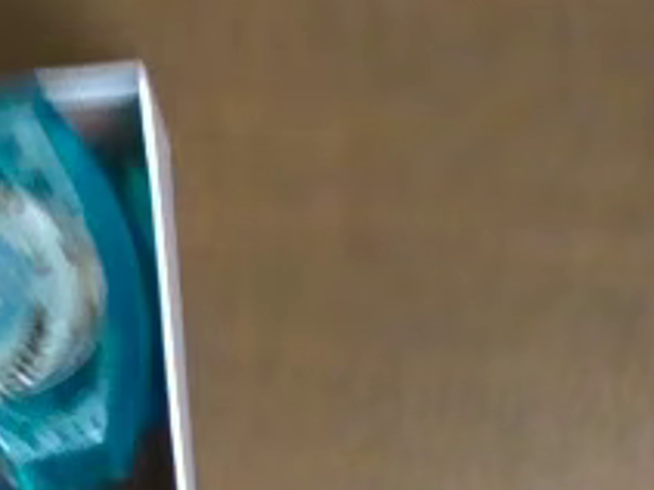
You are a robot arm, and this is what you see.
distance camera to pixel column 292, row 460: 12.2 in
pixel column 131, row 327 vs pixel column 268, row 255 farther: Pixel column 268, row 255
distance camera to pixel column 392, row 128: 12.5 in
